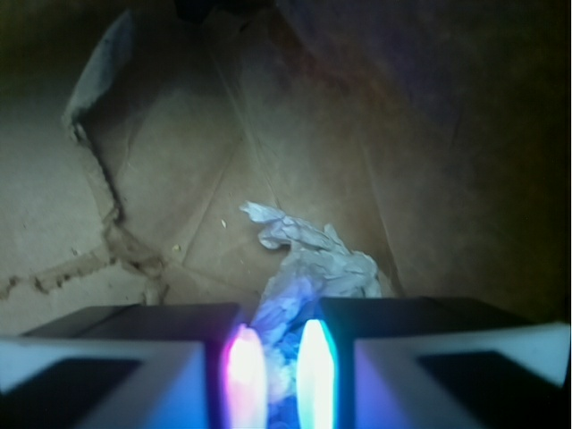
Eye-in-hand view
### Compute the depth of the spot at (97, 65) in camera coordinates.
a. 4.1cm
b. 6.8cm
b

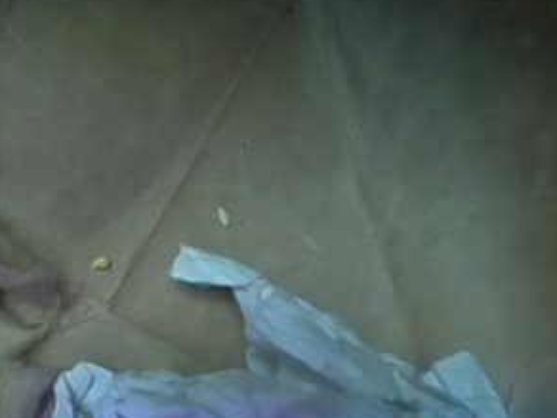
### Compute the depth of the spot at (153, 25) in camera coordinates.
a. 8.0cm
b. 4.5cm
a

